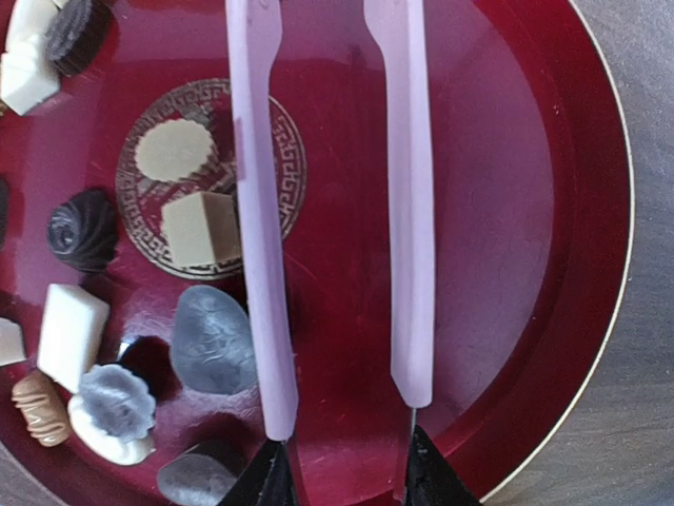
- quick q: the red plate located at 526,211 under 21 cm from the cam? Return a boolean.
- true
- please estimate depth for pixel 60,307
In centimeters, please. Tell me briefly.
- Looking through the camera, pixel 60,307 is about 9.6 cm away.
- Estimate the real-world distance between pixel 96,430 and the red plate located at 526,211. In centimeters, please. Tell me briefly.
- Measured in 3D, the distance from pixel 96,430 to the red plate located at 526,211 is 18.3 cm.
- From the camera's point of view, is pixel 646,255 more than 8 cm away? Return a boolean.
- true
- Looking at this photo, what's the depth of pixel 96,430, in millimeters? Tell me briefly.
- Relative to the camera, pixel 96,430 sits at a depth of 101 mm.
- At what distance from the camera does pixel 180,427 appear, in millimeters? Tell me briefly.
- Pixel 180,427 has a depth from the camera of 117 mm.
